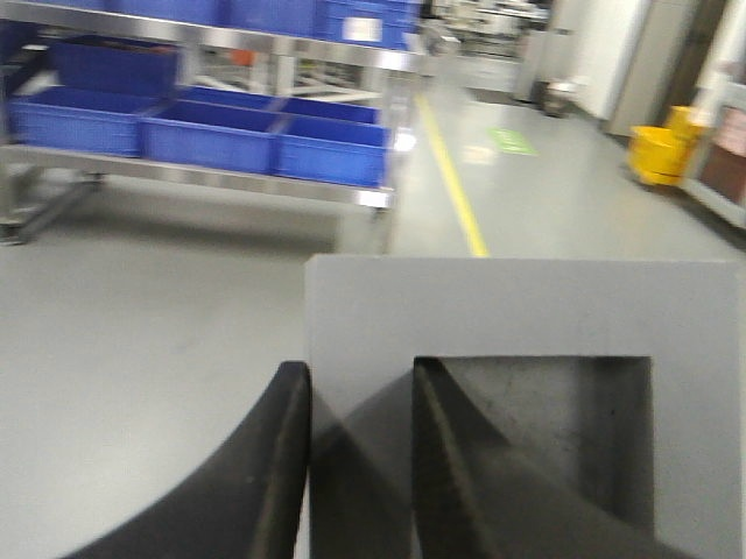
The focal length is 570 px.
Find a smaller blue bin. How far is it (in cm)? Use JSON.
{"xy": [324, 150], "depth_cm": 211.4}
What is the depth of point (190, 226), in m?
2.567
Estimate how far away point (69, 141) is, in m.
2.104
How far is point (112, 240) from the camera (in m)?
2.347
